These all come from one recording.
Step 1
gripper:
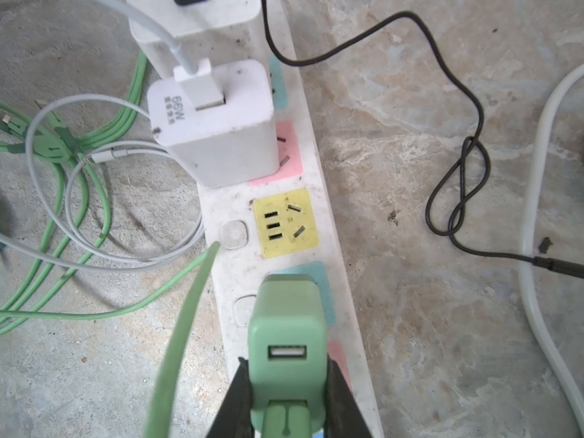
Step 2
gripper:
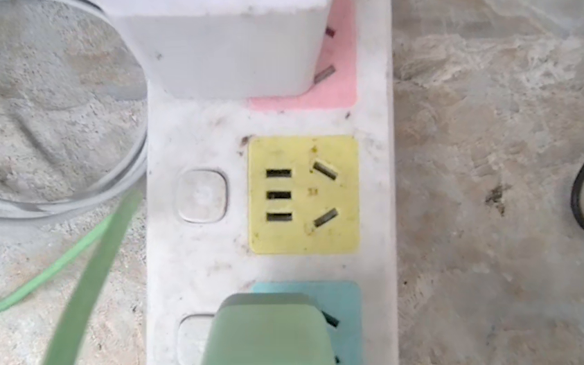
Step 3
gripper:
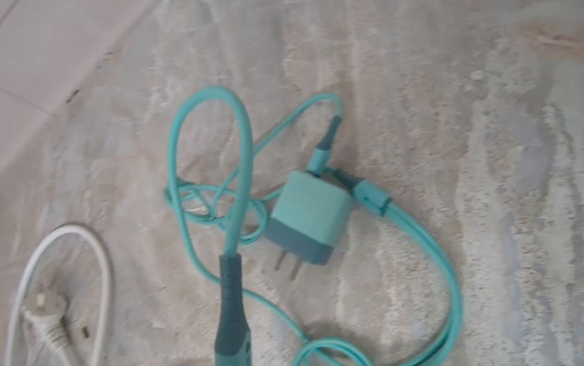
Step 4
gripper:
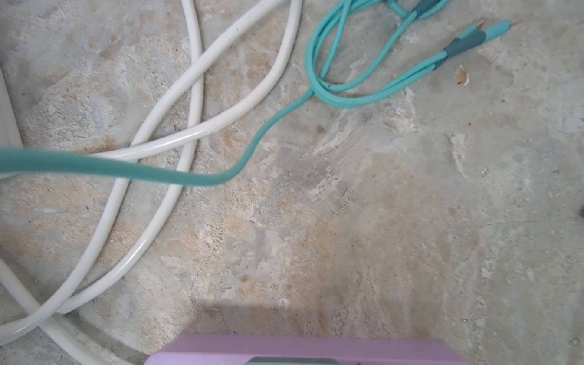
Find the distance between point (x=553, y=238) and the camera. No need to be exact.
approximately 6 inches
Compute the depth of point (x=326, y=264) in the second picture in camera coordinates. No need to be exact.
approximately 6 inches
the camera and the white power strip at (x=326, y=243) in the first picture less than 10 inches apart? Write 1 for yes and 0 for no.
1
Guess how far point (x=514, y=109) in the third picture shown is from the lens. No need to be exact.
approximately 8 inches
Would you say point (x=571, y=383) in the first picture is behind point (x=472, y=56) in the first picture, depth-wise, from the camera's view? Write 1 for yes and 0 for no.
0
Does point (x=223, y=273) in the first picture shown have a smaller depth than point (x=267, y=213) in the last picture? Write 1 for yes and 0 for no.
1
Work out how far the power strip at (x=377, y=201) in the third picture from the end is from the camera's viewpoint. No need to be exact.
approximately 6 inches
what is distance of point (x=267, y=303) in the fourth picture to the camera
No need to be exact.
approximately 6 inches
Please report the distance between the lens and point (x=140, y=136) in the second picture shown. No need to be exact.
approximately 7 inches
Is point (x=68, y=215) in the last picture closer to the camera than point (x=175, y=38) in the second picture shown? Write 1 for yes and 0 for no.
0
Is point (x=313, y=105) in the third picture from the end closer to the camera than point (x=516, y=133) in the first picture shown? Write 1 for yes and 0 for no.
1
